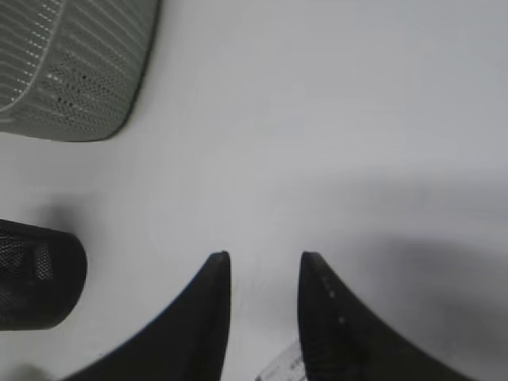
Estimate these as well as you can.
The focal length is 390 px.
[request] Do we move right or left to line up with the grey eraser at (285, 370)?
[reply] right
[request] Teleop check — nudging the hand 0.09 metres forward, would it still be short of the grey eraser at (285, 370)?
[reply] no
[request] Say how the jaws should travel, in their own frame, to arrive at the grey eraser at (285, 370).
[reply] right: 0.014 metres, down: 0.098 metres, forward: 0.061 metres
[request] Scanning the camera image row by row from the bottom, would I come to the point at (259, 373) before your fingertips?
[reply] yes
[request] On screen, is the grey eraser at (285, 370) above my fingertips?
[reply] no
